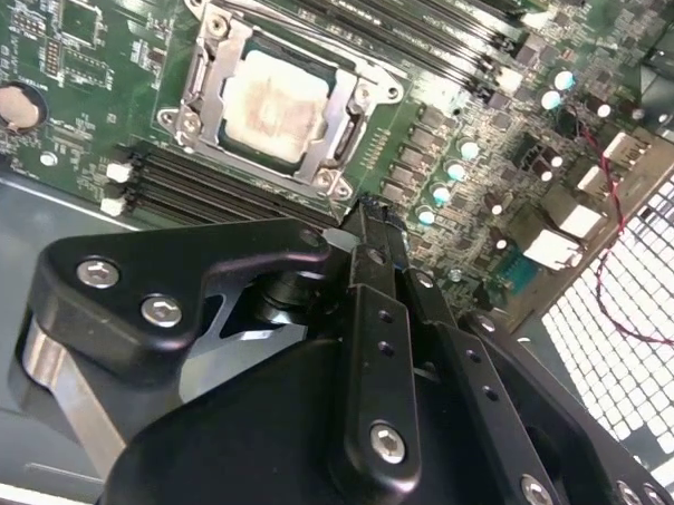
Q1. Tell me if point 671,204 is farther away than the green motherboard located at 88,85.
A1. No

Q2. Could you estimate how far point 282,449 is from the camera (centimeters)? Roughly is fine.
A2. 6

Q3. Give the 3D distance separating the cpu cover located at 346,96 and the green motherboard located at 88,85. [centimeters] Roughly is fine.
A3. 12

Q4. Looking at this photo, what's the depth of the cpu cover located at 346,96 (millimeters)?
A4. 200

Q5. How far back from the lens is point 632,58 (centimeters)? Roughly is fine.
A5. 19

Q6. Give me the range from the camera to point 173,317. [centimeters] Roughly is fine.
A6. 7

